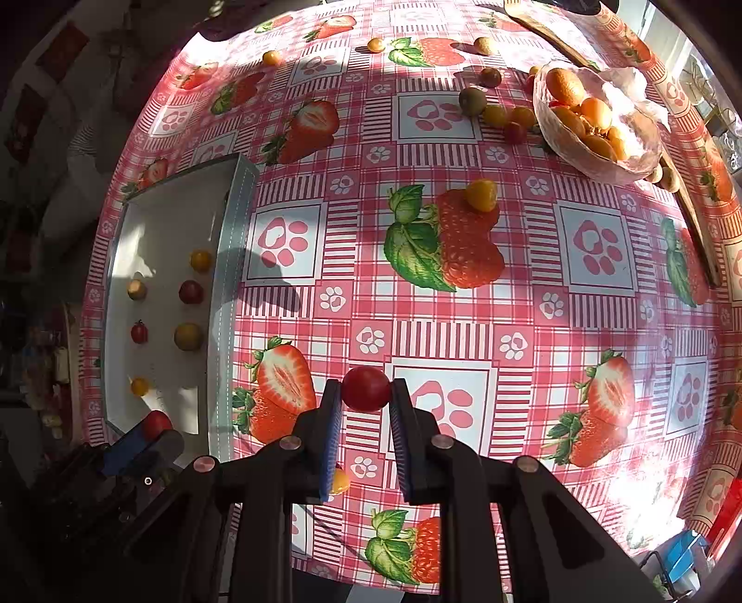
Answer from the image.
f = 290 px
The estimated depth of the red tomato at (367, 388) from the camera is 112 millimetres.
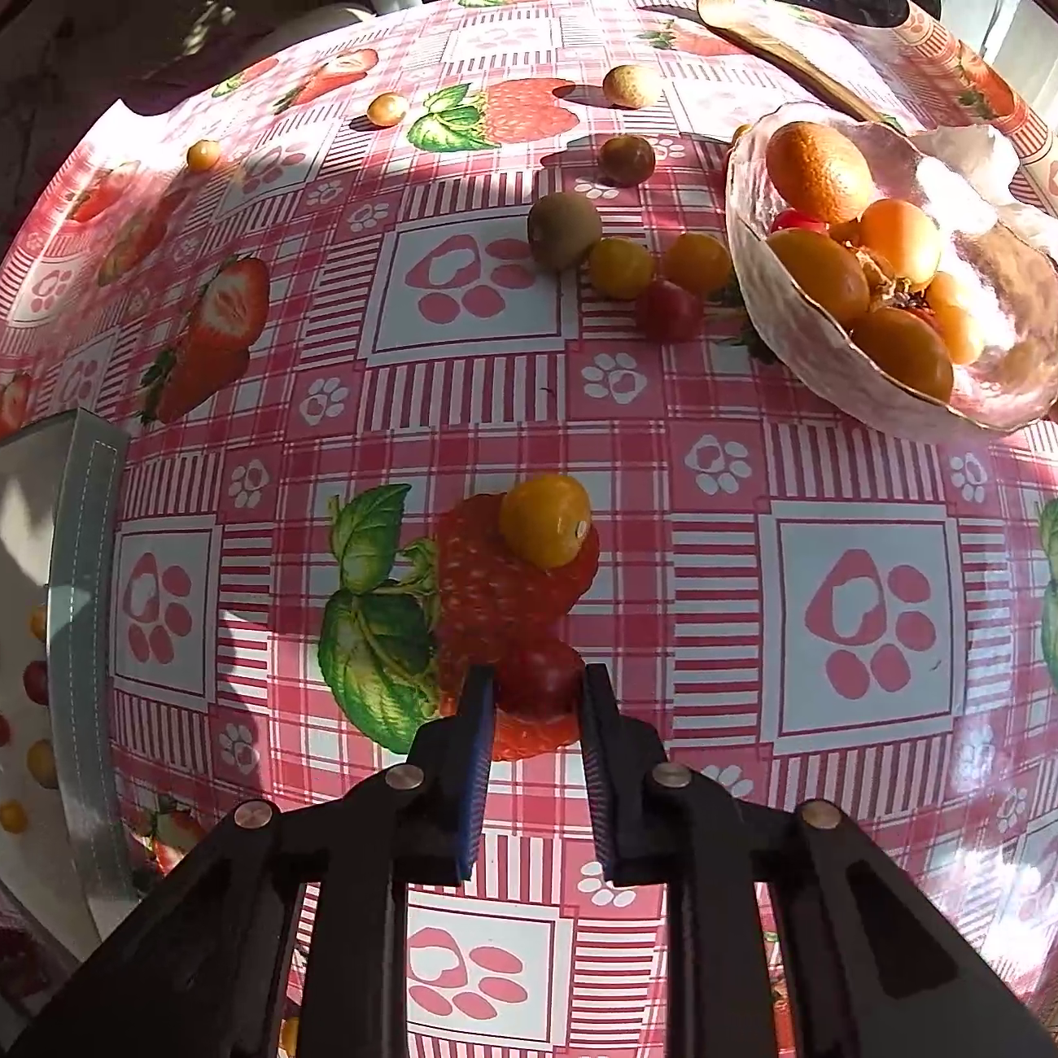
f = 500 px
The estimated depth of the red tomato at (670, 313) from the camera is 133 millimetres.
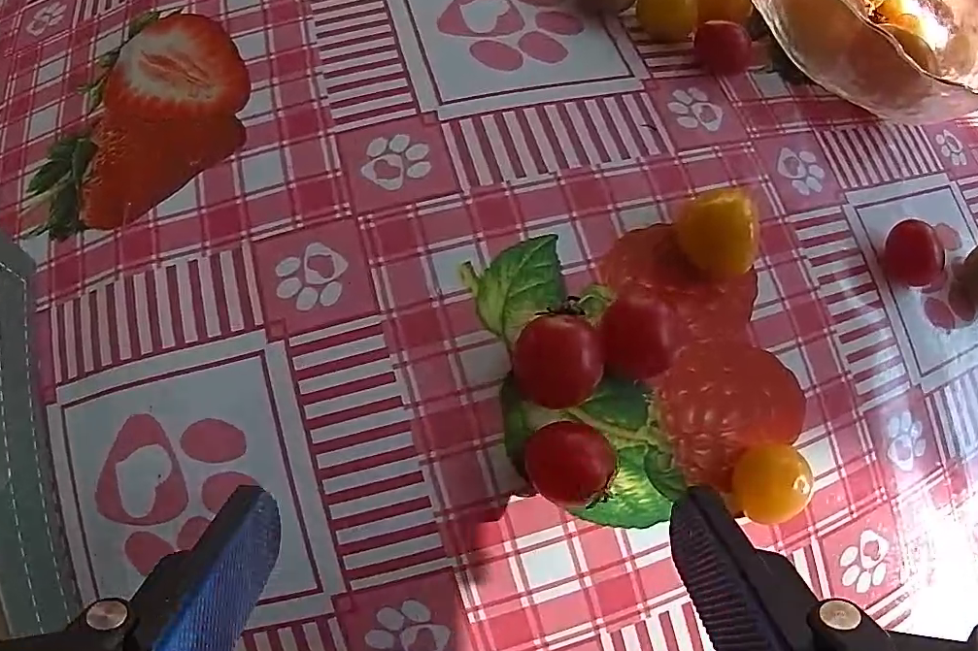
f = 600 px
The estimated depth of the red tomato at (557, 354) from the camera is 136 millimetres.
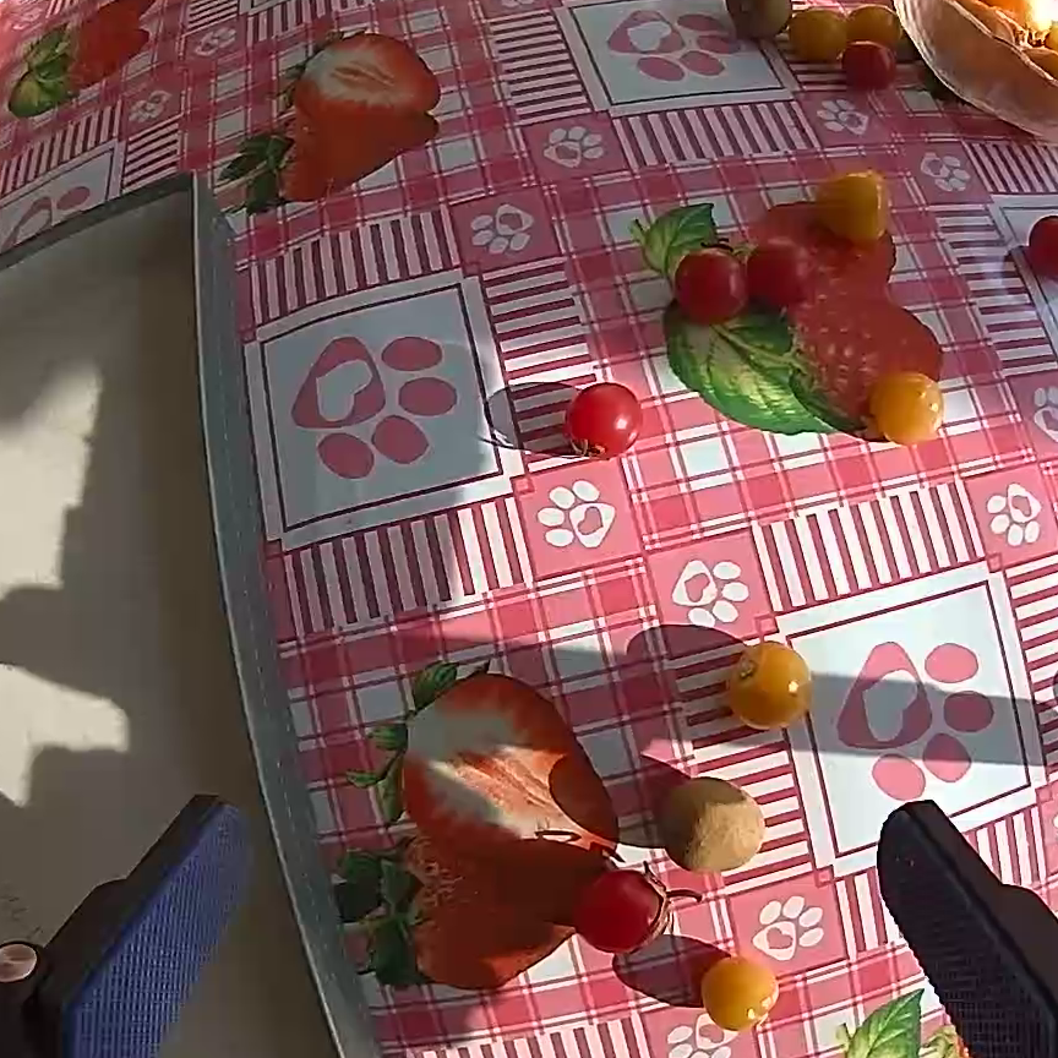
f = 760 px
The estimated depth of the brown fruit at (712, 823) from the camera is 169 millimetres.
